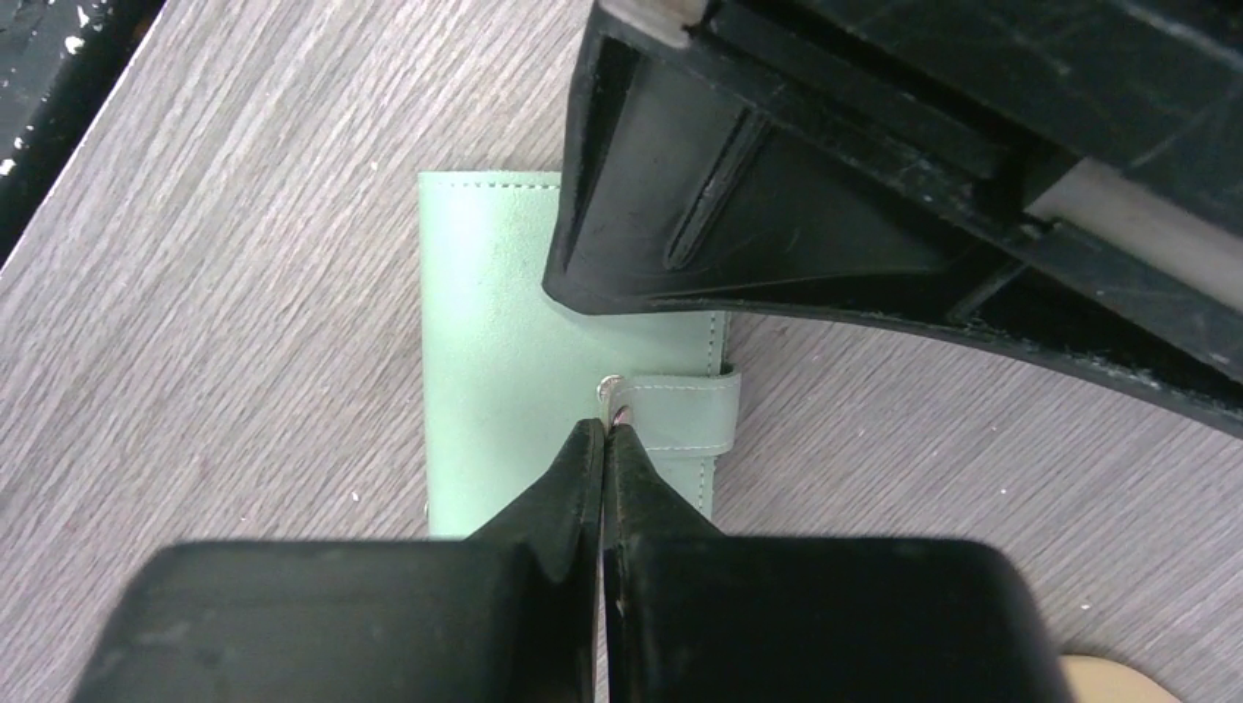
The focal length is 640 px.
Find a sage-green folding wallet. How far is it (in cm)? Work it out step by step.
Pixel: (519, 358)
Edges: (422, 354), (723, 349)
Apparent size = √((723 − 422)² + (354 − 349)²) = 301 px
Real size ≈ 7.4 cm
Depth = focal length × real size ÷ apparent size = 640 × 7.4 ÷ 301 = 15.7 cm
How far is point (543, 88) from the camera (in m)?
0.153
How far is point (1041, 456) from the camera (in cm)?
18.4
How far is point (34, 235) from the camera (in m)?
0.160
